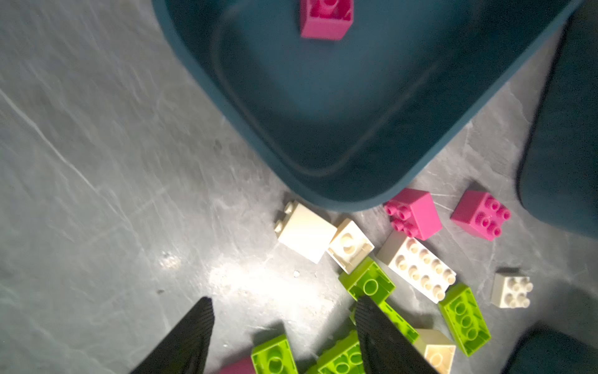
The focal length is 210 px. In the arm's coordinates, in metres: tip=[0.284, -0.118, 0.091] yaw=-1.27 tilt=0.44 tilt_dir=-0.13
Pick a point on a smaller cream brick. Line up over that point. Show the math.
Smaller cream brick: at (350, 245)
Spot straight below the gripper: (268, 246)
Error right in the picture ≈ 0.070 m
Error up in the picture ≈ -0.001 m
Picture right, in the arm's axes = (cos(yaw), sin(yaw)) = (cos(-1.27), sin(-1.27)) = (0.296, -0.955)
Picture up, in the arm's axes = (-sin(yaw), cos(yaw)) = (0.955, 0.296)
Move = error right × picture right + error up × picture up = 0.070 × (0.296, -0.955) + (-0.001) × (0.955, 0.296) = (0.020, -0.067) m
Target = tip + move = (0.284, -0.118) + (0.020, -0.067) = (0.304, -0.185) m
Distance to move = √(0.020² + (-0.067)²) = 0.070 m
Lined up before moving (within 0.02 m)? 0.070 ≥ 0.02, so no
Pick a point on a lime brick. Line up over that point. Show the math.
Lime brick: at (367, 285)
Spot straight below the gripper: (268, 246)
Error right in the picture ≈ 0.083 m
Error up in the picture ≈ -0.032 m
Picture right, in the arm's axes = (cos(yaw), sin(yaw)) = (cos(-1.27), sin(-1.27)) = (0.296, -0.955)
Picture up, in the arm's axes = (-sin(yaw), cos(yaw)) = (0.955, 0.296)
Move = error right × picture right + error up × picture up = 0.083 × (0.296, -0.955) + (-0.032) × (0.955, 0.296) = (-0.006, -0.089) m
Target = tip + move = (0.284, -0.118) + (-0.006, -0.089) = (0.278, -0.207) m
Distance to move = √((-0.006)² + (-0.089)²) = 0.089 m
Lined up before moving (within 0.02 m)? 0.089 ≥ 0.02, so no
